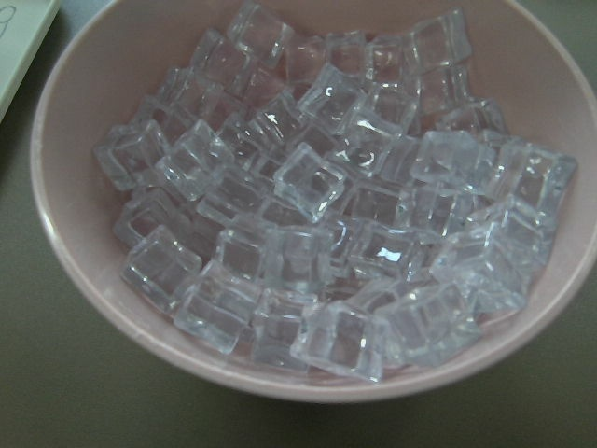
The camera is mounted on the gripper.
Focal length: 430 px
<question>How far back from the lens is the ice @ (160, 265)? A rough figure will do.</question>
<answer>17 centimetres</answer>
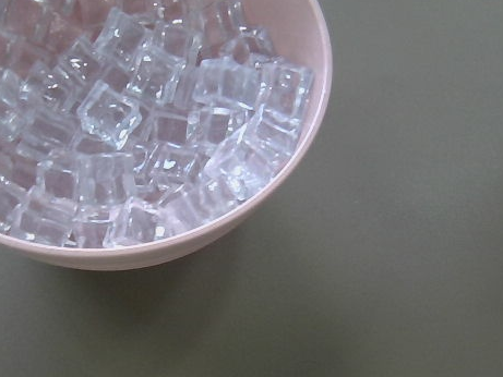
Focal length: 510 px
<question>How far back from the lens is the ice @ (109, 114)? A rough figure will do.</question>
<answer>26 centimetres</answer>
